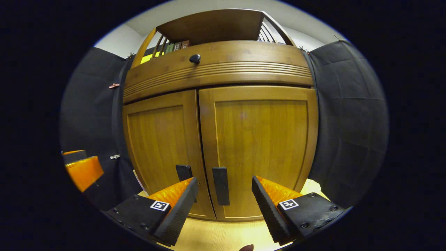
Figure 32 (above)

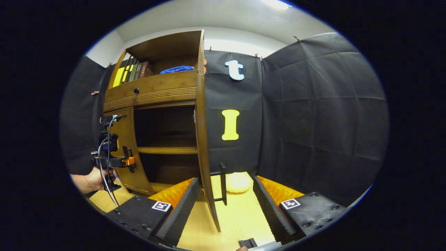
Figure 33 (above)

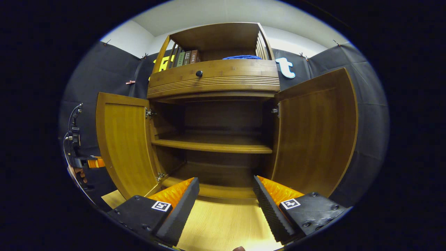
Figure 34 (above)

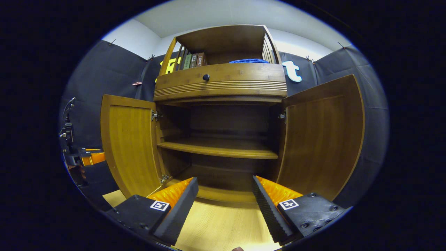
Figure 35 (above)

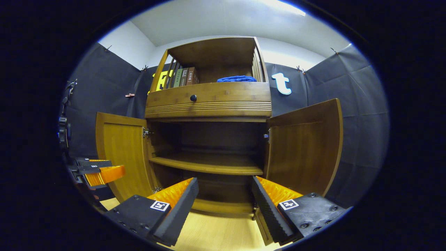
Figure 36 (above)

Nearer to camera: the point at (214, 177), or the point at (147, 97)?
point at (147, 97)
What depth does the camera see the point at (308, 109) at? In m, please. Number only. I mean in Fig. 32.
0.200
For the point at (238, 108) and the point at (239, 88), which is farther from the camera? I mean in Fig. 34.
point at (238, 108)
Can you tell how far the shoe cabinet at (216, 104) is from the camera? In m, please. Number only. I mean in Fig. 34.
0.728
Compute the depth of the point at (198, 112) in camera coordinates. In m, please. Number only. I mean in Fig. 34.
0.742
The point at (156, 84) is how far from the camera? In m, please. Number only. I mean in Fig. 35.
0.412
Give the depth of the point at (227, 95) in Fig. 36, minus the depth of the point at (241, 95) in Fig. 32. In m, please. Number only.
0.177
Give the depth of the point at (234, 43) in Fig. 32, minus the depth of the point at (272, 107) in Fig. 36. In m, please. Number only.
-0.781
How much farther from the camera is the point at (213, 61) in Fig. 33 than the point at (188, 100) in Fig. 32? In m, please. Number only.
0.799
